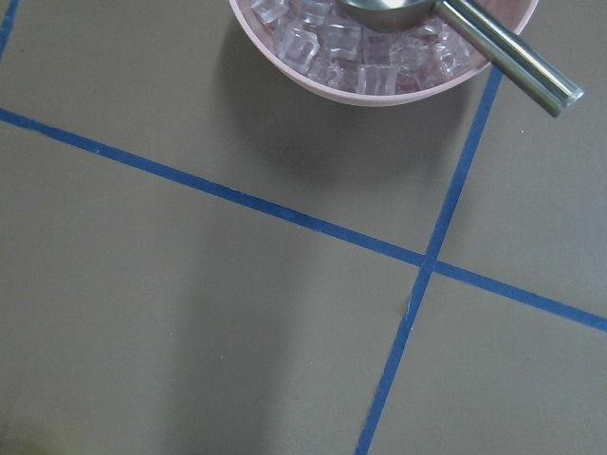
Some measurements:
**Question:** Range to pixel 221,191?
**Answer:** Roughly 14.2 inches from the viewpoint.

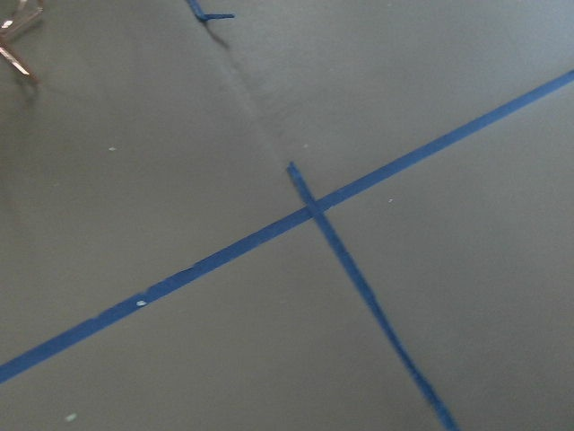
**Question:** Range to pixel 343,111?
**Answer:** Roughly 13.5 inches from the viewpoint.

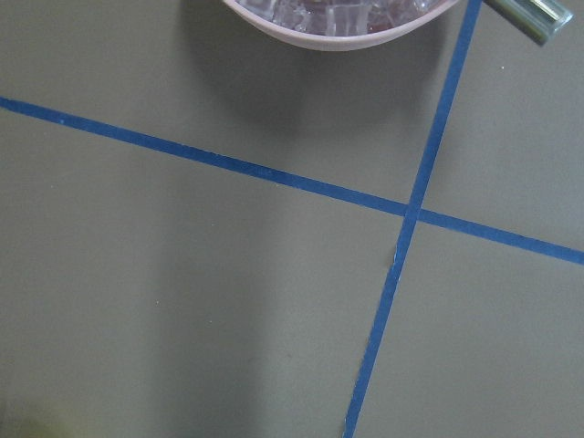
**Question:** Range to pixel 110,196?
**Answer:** Roughly 13.4 inches from the viewpoint.

